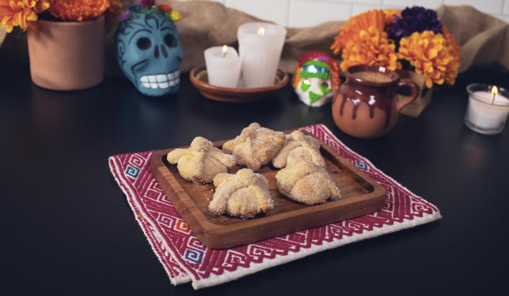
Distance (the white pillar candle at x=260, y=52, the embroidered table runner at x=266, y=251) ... 43.0 cm.
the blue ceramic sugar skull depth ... 123.2 cm.
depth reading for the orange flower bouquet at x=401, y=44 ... 125.3 cm.
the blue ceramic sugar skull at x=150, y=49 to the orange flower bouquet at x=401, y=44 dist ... 36.7 cm.
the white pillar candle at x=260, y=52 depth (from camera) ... 126.6 cm.
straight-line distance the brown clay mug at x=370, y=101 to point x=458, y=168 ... 14.6 cm.
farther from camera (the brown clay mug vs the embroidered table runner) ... The brown clay mug.
